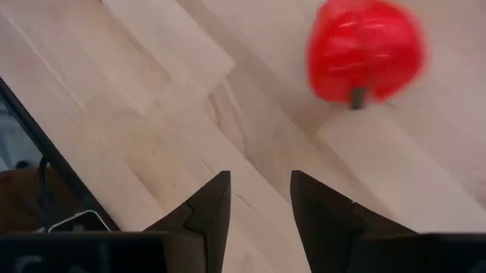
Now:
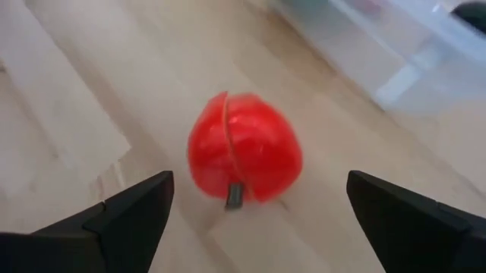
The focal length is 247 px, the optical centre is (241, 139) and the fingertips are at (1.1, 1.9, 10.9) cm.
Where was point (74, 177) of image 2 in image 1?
[189, 95]
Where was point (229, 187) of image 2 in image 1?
[353, 92]
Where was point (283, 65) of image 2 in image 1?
out of view
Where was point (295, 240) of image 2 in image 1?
[401, 135]
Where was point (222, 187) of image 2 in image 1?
[344, 93]
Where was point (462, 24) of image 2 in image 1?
out of view
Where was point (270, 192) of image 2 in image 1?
[390, 92]
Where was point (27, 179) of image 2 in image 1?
[152, 99]
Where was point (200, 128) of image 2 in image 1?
[321, 38]
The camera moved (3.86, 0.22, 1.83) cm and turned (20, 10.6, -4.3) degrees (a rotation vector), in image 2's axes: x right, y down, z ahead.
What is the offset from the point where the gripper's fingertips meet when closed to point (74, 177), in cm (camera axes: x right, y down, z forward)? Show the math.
Same point in image 1: (189, 95)
Lens distortion: small
Corrected for the turn = (189, 95) rotated by (-20, -10.6, 4.3) degrees = (139, 176)
Disparity in x = 139 − 74 = 65 px
Pixels from centre = 139 − 241 = -102 px
Depth = (focal length × move right − pixels from centre × move ahead) ÷ disparity = (247 × 3.86 − (-102) × 1.83) ÷ 65 = (953.42 − (-186.66)) ÷ 65 = 1140.08 ÷ 65 = 17.5 cm
Right of the camera ≈ -12.0 cm
Down from the camera ≈ 2.8 cm
From the fingertips = (right, down, depth) − fingertips = (-12.0, 2.8, 17.5) − (1.1, 1.9, 10.9) = (-13.1, 0.9, 6.6) cm
If I closed now, would that point be between the fingertips? no
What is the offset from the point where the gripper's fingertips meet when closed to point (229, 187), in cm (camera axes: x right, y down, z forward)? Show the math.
Same point in image 1: (353, 92)
Lens distortion: small
Corrected for the turn = (353, 92) rotated by (-20, -10.6, 4.3) degrees = (301, 186)
Disparity in x = 301 − 229 = 72 px
Pixels from centre = 301 − 241 = 60 px
Depth = (focal length × move right − pixels from centre × move ahead) ÷ disparity = (247 × 3.86 − 60 × 1.83) ÷ 72 = (953.42 − 109.8) ÷ 72 = 843.62 ÷ 72 = 11.7 cm
Right of the camera = (x − centre x) × depth ÷ focal length = (229 − 241) × 11.7 ÷ 247 = -0.6 cm
Down from the camera = (y − centre y) × depth ÷ focal length = (187 − 139) × 11.7 ÷ 247 = 2.3 cm
From the fingertips = (right, down, depth) − fingertips = (-0.6, 2.3, 11.7) − (1.1, 1.9, 10.9) = (-1.7, 0.4, 0.8) cm
If I closed now, would that point be between the fingertips? maybe
